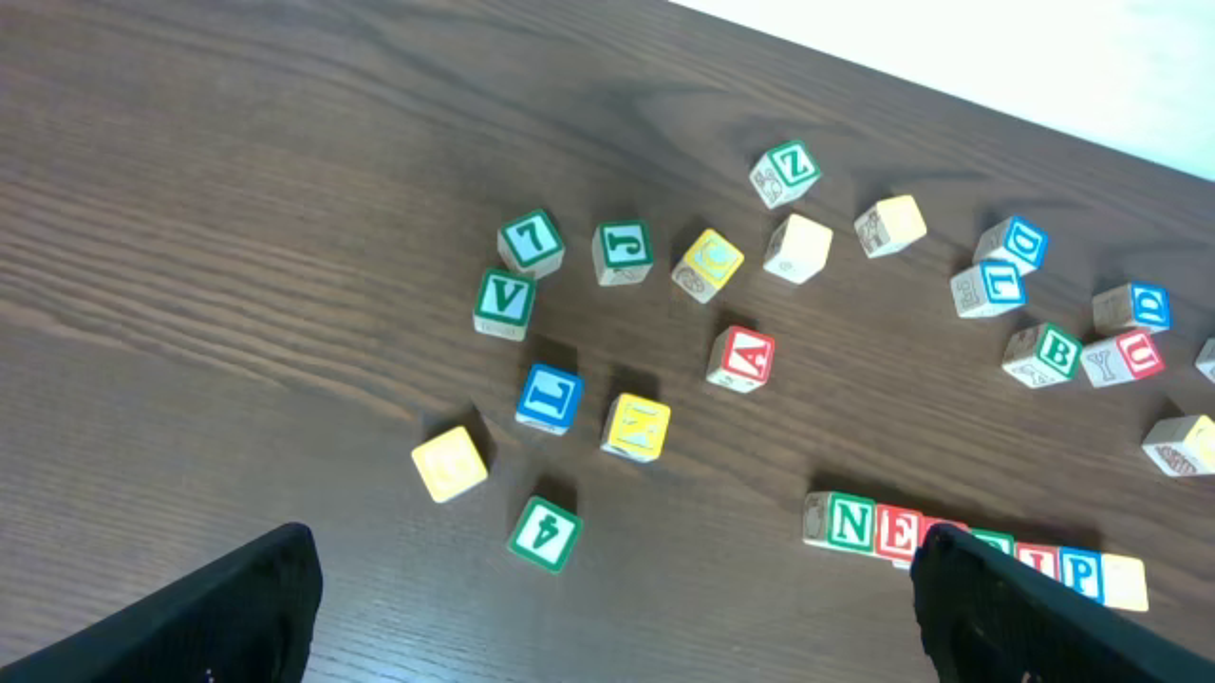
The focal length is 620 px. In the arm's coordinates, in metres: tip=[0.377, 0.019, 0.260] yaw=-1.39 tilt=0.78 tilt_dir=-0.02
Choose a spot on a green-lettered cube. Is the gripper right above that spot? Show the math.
Green-lettered cube: pixel (545, 532)
Going straight down, the gripper lands at: (519, 540)
Gap right in the image: about 0.014 m
Gap up in the image: about 0.004 m
Image right, in the arm's axes = (cos(yaw), sin(yaw)) = (cos(-1.39), sin(-1.39)) = (0.180, -0.984)
Image up, in the arm's axes = (-sin(yaw), cos(yaw)) = (0.984, 0.180)
Move = gap right * image right + gap up * image up = 0.014 * (0.180, -0.984) + 0.004 * (0.984, 0.180) = (0.006, -0.013) m
Target = tip + move = (0.377, 0.019) + (0.006, -0.013) = (0.383, 0.006) m
Distance to move = sqrt(0.006^2 + (-0.013)^2) = 0.014 m
Lined up (within 0.02 m)? 0.014 < 0.02, so yes
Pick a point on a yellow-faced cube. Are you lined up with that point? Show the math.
Yellow-faced cube: pixel (448, 463)
Going straight down, the gripper lands at: (519, 540)
Gap right in the image: about -0.038 m
Gap up in the image: about 0.037 m
Image right, in the arm's axes = (cos(yaw), sin(yaw)) = (cos(-1.39), sin(-1.39)) = (0.180, -0.984)
Image up, in the arm's axes = (-sin(yaw), cos(yaw)) = (0.984, 0.180)
Move = gap right * image right + gap up * image up = -0.038 * (0.180, -0.984) + 0.037 * (0.984, 0.180) = (0.030, 0.044) m
Target = tip + move = (0.377, 0.019) + (0.030, 0.044) = (0.407, 0.063) m
Distance to move = sqrt(0.030^2 + 0.044^2) = 0.053 m
Lined up (within 0.02 m)? 0.053 >= 0.02, so no
